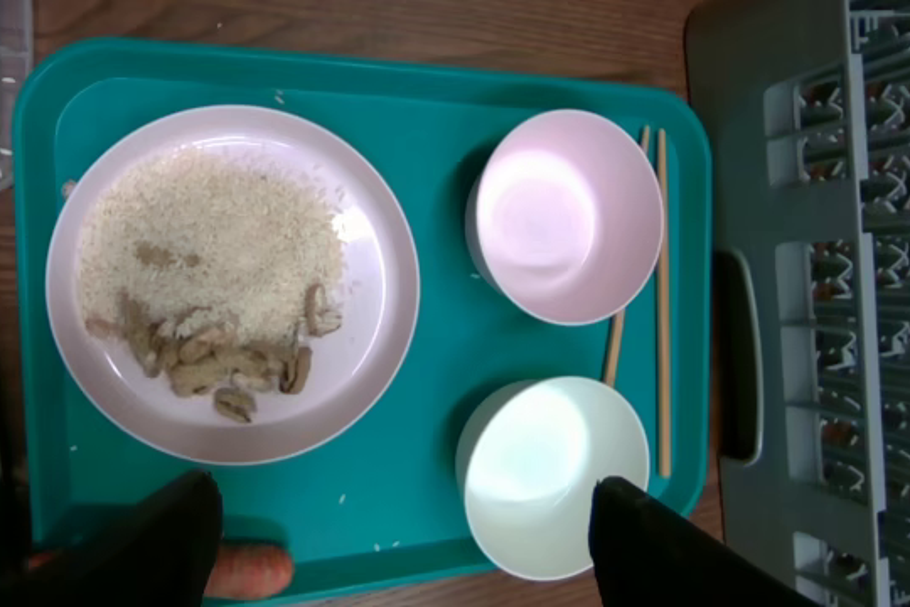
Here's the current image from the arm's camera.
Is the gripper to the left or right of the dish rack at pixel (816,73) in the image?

left

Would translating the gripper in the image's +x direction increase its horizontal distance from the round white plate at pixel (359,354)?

yes

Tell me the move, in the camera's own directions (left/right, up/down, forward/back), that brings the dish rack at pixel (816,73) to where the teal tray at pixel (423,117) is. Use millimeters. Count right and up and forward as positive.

-217, -17, 24

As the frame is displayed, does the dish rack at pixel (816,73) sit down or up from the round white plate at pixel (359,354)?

up

